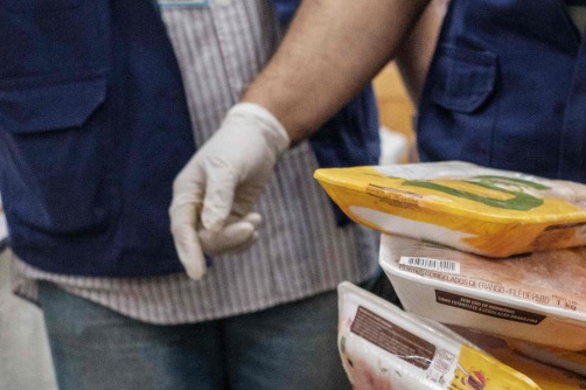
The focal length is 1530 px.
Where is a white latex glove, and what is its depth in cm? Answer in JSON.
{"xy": [225, 187], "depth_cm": 138.0}
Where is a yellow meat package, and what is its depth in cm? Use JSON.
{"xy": [475, 208], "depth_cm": 108.6}
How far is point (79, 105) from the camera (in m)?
1.535
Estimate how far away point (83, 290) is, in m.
1.626
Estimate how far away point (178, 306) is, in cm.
162.1
